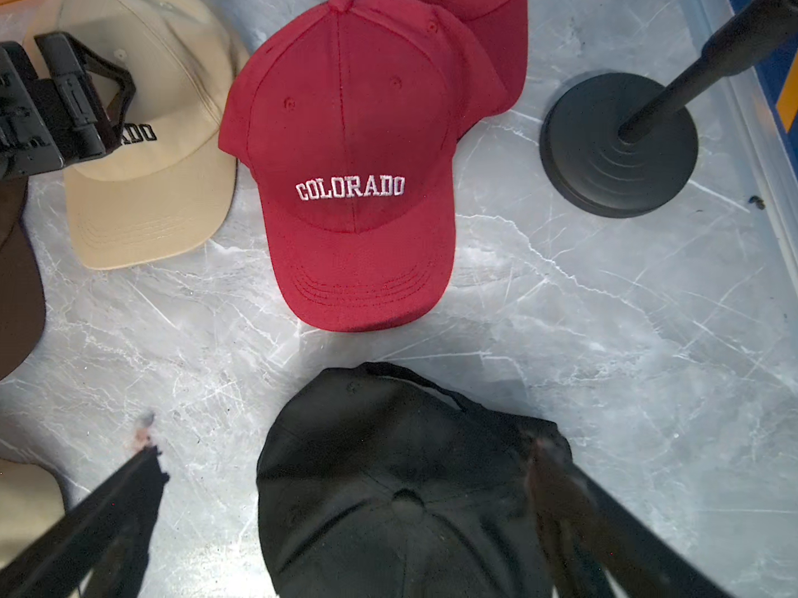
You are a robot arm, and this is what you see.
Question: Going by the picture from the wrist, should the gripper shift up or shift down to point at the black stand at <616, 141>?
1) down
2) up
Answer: 2

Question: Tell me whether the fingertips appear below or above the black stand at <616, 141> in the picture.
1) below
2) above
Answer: 1

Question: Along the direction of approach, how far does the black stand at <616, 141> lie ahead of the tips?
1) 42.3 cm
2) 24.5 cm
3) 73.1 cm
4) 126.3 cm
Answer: 2

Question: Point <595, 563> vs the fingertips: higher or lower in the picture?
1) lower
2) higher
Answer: 1

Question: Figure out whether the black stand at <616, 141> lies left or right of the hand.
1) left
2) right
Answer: 2

